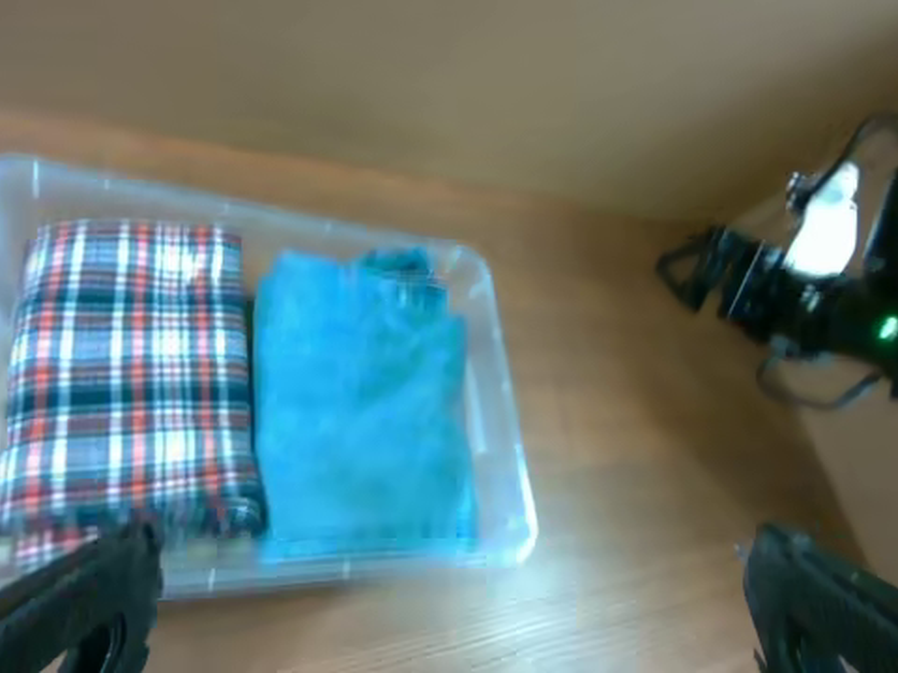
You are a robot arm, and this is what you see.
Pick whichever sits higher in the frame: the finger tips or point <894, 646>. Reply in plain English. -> In the frame, the finger tips appear higher than point <894, 646>.
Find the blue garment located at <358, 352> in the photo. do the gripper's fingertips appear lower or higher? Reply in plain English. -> In the photo, the gripper's fingertips appear lower than the blue garment located at <358, 352>.
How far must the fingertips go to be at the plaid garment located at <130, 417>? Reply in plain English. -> That's about 0.345 meters.
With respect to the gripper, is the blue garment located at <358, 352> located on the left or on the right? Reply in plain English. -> Going by the photo, left.
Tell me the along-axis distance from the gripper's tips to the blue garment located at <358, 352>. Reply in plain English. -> Close to 0.345 meters.
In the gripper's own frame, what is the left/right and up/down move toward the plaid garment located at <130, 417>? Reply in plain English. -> Move 0.204 meters to the left and 0.137 meters down.
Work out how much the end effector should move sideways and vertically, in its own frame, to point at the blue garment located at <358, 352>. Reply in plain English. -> To center the blue garment located at <358, 352> on the tool axis, the gripper moves 0.077 meters to the left and 0.145 meters down.
